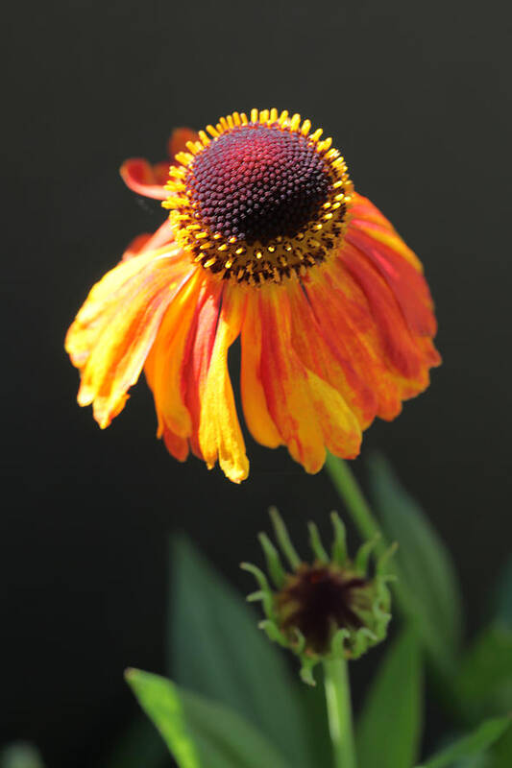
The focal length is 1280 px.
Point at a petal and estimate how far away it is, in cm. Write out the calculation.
Pixel: (222, 397)
Endpoints: (224, 472), (226, 288)
Apparent span = √((226 - 224)² + (472 - 288)²) = 184 px
Physical span ≈ 1.9 cm
Depth = focal length · physical span / apparent span = 1280 · 1.9 / 184 = 13.2 cm
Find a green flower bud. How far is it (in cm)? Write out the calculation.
Pixel: (323, 596)
Endpoints: (259, 539), (375, 644)
Apparent span = √((375 - 259)² + (644 - 539)²) = 156 px
Physical span ≈ 1.7 cm
Depth = focal length · physical span / apparent span = 1280 · 1.7 / 156 = 13.9 cm
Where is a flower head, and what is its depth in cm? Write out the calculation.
Pixel: (262, 294)
Endpoints: (245, 475), (251, 112)
Apparent span = √((251 - 245)² + (475 - 112)²) = 363 px
Physical span ≈ 3.9 cm
Depth = focal length · physical span / apparent span = 1280 · 3.9 / 363 = 13.8 cm
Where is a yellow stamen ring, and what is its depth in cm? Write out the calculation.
Pixel: (258, 197)
Endpoints: (164, 206), (351, 187)
Apparent span = √((351 - 164)² + (206 - 187)²) = 188 px
Physical span ≈ 2.0 cm
Depth = focal length · physical span / apparent span = 1280 · 2.0 / 188 = 13.6 cm
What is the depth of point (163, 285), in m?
0.140
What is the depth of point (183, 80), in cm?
20.3
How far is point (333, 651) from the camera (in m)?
0.137
